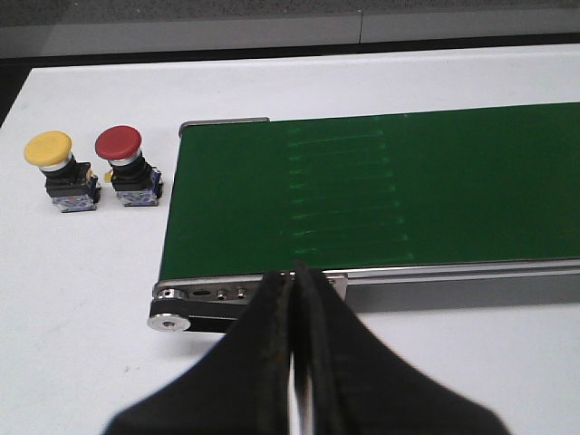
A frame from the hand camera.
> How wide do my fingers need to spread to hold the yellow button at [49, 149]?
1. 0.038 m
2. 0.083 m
1.
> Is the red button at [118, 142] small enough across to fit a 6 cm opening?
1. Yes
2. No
1.
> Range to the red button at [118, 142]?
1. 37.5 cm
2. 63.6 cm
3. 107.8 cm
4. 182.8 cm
1.
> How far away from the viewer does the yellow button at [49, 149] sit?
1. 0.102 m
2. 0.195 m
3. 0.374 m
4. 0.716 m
3.
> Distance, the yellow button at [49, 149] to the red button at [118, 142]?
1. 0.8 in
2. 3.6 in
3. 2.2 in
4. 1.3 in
3.
